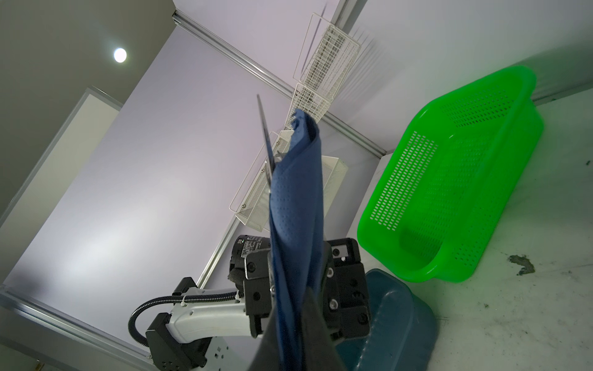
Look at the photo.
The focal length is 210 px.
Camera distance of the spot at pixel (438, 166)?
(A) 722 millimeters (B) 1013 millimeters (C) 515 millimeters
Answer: C
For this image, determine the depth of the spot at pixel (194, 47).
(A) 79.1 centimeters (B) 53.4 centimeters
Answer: A
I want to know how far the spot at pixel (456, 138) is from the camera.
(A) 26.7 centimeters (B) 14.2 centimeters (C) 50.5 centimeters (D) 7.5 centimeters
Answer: C
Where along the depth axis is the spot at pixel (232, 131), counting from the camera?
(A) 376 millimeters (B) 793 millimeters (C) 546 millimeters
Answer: B
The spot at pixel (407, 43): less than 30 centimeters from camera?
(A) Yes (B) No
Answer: B
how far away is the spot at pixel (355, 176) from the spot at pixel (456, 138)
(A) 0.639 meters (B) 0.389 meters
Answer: B
